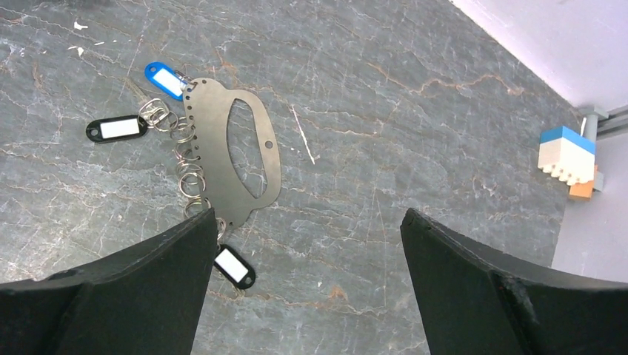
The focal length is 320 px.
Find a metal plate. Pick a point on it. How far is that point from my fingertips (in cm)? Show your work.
Where the fingertips would meet: at (309, 214), depth ≈ 15.0 cm
Metal plate: at (208, 99), depth ≈ 31.5 cm
Forward = object depth - fingertip depth = 31.5 - 15.0 = 16.5 cm
Right of the fingertips ≈ -10.1 cm
Down from the fingertips ≈ -9.5 cm
Total distance = √(forward² + right² + down²) = √(16.5² + (-10.1)² + (-9.5)²) = 21.6 cm
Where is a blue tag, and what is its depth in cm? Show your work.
Location: (160, 74)
Edge pixels: (147, 65), (182, 91)
Apparent span = √((182 - 147)² + (91 - 65)²) = 44 px
Real span ≈ 4.0 cm
Distance = focal length × real span / apparent span = 320 × 4.0 / 44 = 29.1 cm
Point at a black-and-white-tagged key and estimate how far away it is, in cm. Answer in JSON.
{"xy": [127, 127], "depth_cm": 28.5}
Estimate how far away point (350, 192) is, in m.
0.35
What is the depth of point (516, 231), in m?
0.41
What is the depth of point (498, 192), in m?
0.41
